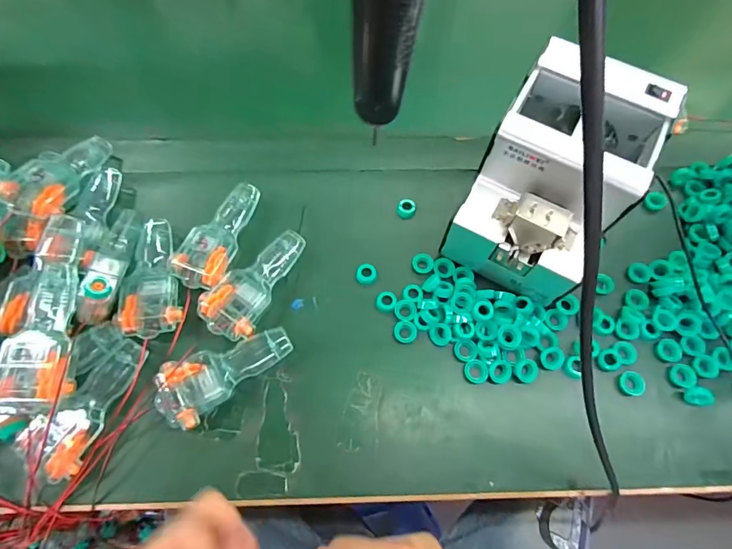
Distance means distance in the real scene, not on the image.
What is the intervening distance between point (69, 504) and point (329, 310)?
0.909ft

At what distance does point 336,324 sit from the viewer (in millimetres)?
424

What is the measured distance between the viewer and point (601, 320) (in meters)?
0.42

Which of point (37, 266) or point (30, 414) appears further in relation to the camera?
point (37, 266)

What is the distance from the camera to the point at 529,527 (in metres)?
0.52

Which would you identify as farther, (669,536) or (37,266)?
(669,536)

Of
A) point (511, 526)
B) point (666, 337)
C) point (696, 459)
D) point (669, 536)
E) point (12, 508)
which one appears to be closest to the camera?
point (12, 508)

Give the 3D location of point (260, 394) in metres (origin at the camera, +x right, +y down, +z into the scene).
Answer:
(-0.100, 0.113, 0.396)

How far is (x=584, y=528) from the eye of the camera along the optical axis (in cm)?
52.5

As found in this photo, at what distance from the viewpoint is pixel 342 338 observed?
0.42m

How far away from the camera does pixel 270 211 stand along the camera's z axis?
471 millimetres

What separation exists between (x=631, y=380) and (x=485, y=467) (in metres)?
0.17

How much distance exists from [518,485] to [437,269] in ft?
0.71

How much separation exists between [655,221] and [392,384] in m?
0.36

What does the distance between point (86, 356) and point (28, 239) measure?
154 millimetres

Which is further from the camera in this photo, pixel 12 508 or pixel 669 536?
pixel 669 536

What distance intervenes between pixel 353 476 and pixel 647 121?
403 mm

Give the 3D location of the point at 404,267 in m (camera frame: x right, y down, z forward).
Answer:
(0.042, -0.008, 0.452)

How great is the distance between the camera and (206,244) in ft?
1.42

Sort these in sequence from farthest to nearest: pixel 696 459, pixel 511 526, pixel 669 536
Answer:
pixel 669 536
pixel 511 526
pixel 696 459

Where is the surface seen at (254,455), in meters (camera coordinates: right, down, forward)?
(-0.100, 0.162, 0.375)

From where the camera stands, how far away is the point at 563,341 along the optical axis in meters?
0.42

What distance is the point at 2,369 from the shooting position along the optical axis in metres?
0.34
